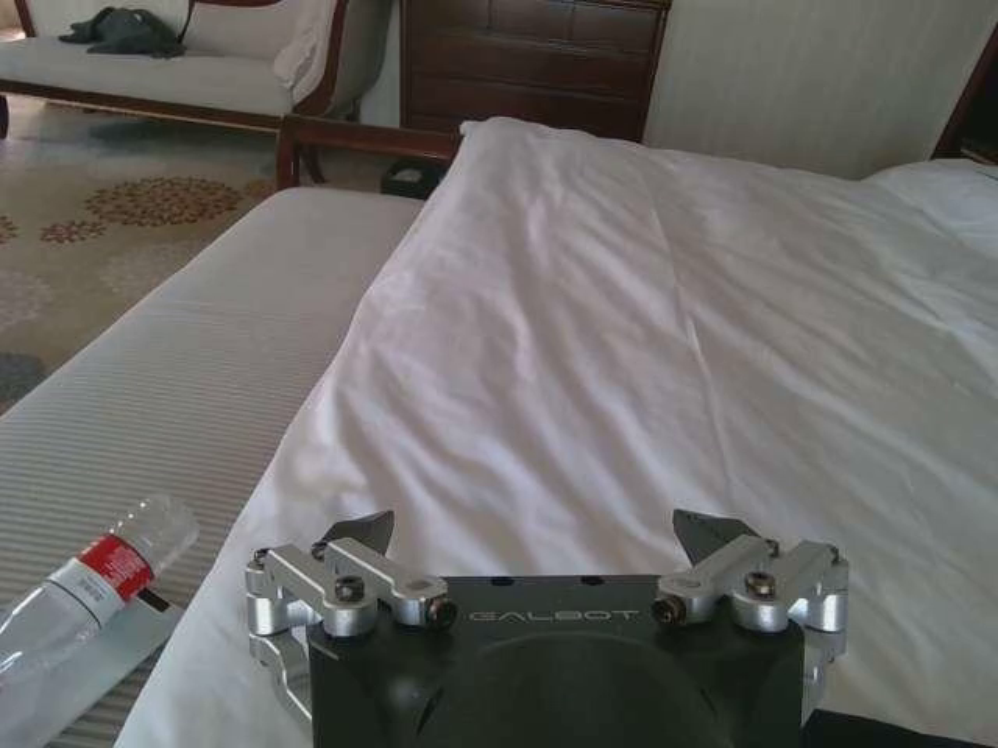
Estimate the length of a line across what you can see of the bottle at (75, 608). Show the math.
Actual size ≈ 5.9 cm
Edge pixels: (46, 580), (98, 630)
Size in pixels = sqrt((98 - 46)^2 + (630 - 580)^2) = 72 px
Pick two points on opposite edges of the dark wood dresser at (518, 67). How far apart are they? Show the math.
Actual size ≈ 114.0 cm
Edge pixels: (403, 65), (656, 70)
Size in pixels = sqrt((656 - 403)^2 + (70 - 65)^2) = 253 px
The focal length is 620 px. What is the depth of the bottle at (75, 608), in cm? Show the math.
Distance from the camera = focal length * actual size / size in pixels = 620 * 5.9 / 72 = 50.8 cm
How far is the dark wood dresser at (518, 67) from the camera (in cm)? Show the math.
Distance from the camera = focal length * actual size / size in pixels = 620 * 114.0 / 253 = 279.4 cm
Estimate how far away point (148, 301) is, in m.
1.01
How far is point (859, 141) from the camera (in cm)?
318.7
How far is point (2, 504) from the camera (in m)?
0.65
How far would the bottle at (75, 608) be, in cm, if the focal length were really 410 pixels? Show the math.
Distance from the camera = focal length * actual size / size in pixels = 410 * 5.9 / 72 = 33.6 cm
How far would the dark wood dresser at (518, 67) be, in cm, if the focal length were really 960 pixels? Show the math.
Distance from the camera = focal length * actual size / size in pixels = 960 * 114.0 / 253 = 432.6 cm
